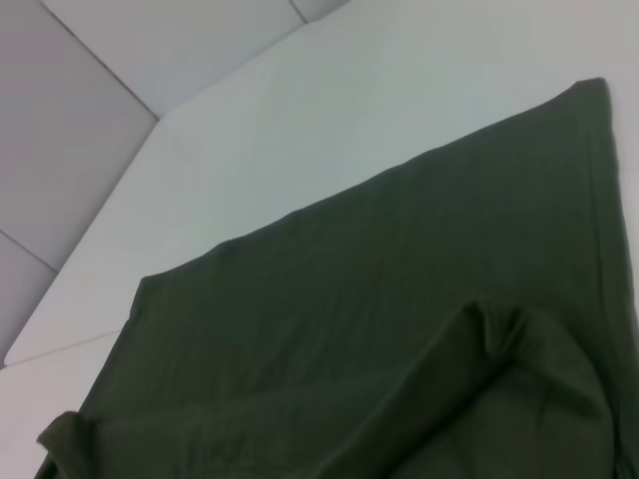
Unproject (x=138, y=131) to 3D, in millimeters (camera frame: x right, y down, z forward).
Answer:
(-380, -223, 1234)

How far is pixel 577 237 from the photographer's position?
34.7 cm

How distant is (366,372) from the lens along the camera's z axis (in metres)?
0.383

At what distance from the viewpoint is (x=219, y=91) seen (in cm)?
112.4

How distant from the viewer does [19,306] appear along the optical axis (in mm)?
967

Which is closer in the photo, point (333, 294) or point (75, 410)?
point (333, 294)

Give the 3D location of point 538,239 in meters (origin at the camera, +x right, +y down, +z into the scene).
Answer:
(0.128, -0.001, 0.366)

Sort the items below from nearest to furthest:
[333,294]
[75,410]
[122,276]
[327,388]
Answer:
[327,388], [333,294], [75,410], [122,276]

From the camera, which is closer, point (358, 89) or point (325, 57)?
point (358, 89)

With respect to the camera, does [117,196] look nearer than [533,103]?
No

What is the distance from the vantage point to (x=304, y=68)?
0.895 metres

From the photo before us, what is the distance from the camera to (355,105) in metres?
0.684

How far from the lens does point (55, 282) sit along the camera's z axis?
3.242 feet

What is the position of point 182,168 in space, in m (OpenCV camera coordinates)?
(-0.228, -0.116, 0.963)

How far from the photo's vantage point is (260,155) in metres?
0.775

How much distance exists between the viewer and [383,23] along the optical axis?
2.633ft

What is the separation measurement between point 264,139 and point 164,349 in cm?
33.6

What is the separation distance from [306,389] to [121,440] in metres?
0.205

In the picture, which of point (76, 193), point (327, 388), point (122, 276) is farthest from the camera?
point (76, 193)

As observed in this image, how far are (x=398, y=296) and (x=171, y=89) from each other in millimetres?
944

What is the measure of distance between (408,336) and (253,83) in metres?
0.736

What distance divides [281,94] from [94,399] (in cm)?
49.7

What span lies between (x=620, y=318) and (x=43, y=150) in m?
1.016
